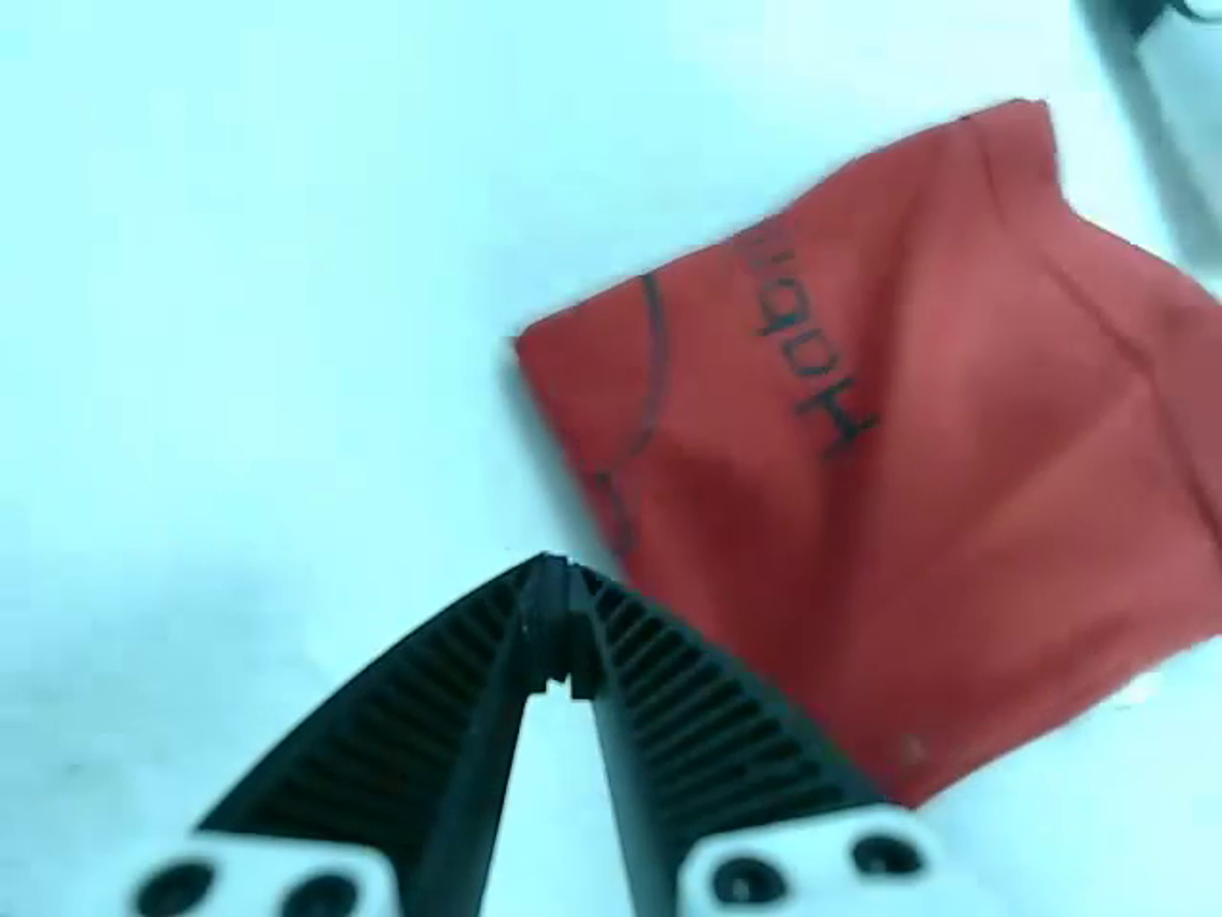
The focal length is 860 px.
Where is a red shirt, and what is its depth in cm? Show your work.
Pixel: (898, 480)
Edge pixels: (799, 199), (1065, 721)
Apparent size = sqrt((1065 - 799)^2 + (721 - 199)^2) = 586 px
Actual size ≈ 14.2 cm
Depth = focal length * actual size / apparent size = 860 * 14.2 / 586 = 20.8 cm
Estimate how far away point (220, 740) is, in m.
0.209
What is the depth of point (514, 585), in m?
0.126
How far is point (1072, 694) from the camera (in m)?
0.190
